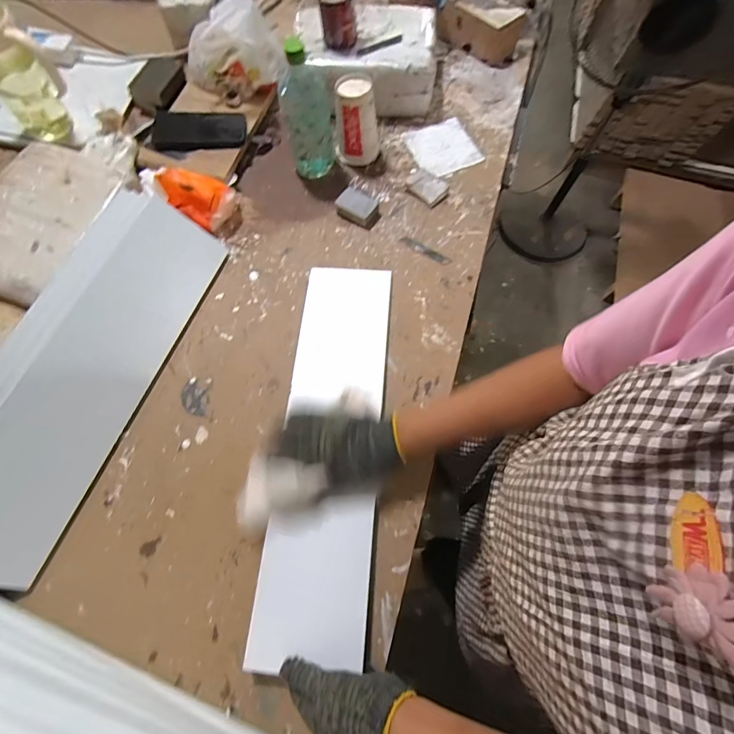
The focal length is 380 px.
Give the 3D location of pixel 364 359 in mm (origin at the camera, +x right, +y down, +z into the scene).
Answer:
(-3, -12, 586)

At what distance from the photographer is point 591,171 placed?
5.573 ft

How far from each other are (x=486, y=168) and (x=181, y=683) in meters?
0.913

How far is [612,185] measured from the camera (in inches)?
66.54

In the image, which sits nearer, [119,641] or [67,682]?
[67,682]

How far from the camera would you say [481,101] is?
2.587 ft

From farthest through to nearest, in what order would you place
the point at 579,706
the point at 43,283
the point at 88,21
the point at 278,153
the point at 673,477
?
the point at 88,21, the point at 278,153, the point at 43,283, the point at 579,706, the point at 673,477

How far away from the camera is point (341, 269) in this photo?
2.120ft

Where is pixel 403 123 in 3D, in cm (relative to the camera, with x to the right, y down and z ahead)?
(7.3, -49.0, 77.5)

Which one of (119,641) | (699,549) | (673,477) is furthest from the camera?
(119,641)

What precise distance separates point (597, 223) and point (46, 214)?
1.809 m

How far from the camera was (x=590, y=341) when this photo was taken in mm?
349

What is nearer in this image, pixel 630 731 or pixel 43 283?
pixel 630 731

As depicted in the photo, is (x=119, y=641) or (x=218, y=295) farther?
(x=218, y=295)

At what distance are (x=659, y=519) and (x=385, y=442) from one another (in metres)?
0.322

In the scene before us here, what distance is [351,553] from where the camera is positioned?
50.3cm

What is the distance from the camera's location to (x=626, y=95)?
1.041 m

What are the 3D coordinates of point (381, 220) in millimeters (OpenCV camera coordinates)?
(26, -265, 699)

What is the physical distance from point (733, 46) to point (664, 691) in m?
1.486

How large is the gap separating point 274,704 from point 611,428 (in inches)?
19.23

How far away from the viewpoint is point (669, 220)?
155.7 cm

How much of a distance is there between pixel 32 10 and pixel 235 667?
1.201 m

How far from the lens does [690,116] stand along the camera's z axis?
1437mm
